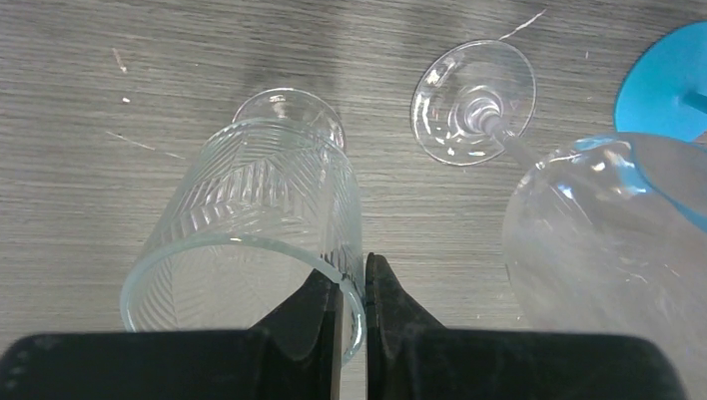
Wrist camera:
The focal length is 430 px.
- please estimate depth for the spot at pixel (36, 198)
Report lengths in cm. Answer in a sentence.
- It's roughly 21.9 cm from the lens.
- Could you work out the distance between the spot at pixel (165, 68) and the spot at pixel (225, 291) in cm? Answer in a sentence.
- It comes to 11.0 cm.
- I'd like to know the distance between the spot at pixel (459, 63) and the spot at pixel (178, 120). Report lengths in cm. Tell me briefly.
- Just about 13.9 cm.
